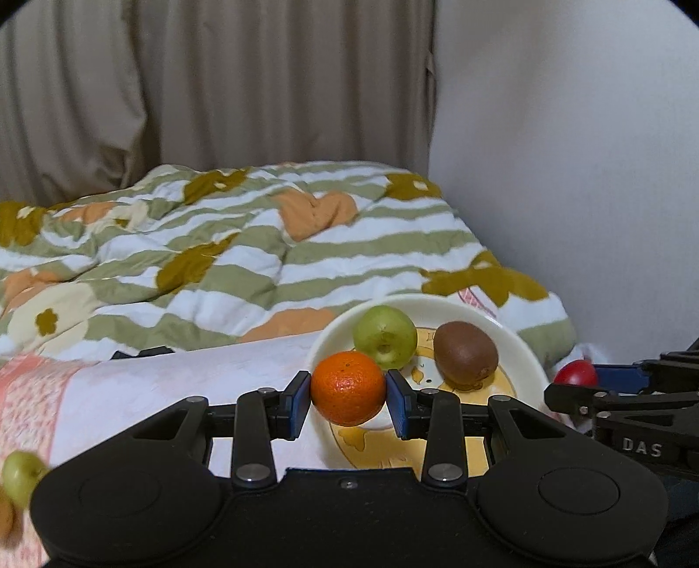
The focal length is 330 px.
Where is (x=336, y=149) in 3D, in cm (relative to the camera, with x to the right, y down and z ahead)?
(-5.7, -65.4, 126.5)

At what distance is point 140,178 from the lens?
1.03 metres

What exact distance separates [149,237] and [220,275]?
1.111ft

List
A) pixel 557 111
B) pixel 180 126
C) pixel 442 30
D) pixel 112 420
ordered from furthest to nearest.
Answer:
pixel 180 126
pixel 442 30
pixel 557 111
pixel 112 420

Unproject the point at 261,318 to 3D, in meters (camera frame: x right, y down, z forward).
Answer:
(-0.157, 0.024, 0.569)

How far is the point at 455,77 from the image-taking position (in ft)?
2.88

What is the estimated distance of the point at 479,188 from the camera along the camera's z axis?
0.95 metres

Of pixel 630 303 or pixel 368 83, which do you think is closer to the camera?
pixel 630 303

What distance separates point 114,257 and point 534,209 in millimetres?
1103

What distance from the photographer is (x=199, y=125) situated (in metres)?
1.04

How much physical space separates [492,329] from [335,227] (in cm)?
58.5

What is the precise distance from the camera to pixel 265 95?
3.361 feet

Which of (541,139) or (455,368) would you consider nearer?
(455,368)

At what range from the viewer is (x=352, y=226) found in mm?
800

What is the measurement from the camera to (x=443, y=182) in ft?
3.76

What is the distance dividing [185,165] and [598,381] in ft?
4.61

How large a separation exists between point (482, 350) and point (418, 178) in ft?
3.08

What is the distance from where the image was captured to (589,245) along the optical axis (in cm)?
58.3

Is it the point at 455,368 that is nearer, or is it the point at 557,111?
the point at 455,368

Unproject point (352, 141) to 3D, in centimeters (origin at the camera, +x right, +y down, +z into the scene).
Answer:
(1.1, -69.0, 126.0)

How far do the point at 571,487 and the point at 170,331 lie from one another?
1.793 feet

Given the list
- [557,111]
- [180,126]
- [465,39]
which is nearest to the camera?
[557,111]

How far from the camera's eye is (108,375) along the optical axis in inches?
10.02
